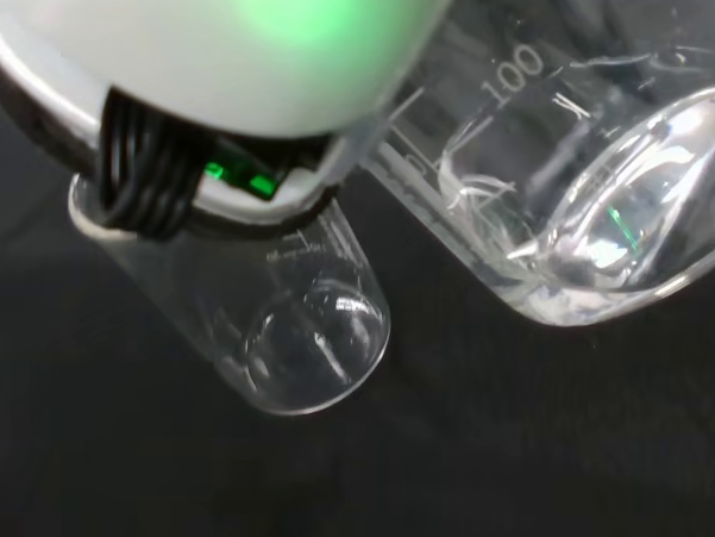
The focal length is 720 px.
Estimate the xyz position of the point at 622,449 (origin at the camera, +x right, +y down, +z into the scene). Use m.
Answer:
(0.077, 0.053, 0.212)

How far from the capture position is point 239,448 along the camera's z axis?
0.256 m

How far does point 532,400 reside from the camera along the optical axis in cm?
23.1

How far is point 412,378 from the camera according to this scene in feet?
0.823

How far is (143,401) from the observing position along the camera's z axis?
0.285 metres

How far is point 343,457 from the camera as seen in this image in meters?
0.240

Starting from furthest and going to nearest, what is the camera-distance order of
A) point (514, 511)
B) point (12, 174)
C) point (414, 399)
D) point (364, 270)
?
1. point (12, 174)
2. point (364, 270)
3. point (414, 399)
4. point (514, 511)

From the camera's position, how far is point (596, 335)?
238 mm

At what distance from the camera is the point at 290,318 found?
28.7cm

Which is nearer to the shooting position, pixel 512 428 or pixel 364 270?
pixel 512 428

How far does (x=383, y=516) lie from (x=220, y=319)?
0.114 m

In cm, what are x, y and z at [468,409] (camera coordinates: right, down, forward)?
(3.6, 4.6, 23.6)

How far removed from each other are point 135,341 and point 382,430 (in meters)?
0.124

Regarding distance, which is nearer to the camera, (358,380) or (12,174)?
(358,380)

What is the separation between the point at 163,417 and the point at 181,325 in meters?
0.043

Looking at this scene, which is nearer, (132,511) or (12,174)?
(132,511)

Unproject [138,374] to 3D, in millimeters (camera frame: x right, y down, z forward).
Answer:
(-88, 43, 295)

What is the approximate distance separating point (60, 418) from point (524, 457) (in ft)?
0.604

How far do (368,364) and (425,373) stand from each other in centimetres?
2.2

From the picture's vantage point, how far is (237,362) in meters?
0.282

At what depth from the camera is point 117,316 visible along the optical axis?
0.323 m

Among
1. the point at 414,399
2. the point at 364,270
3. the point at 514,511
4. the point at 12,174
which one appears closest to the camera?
the point at 514,511

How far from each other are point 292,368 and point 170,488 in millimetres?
58
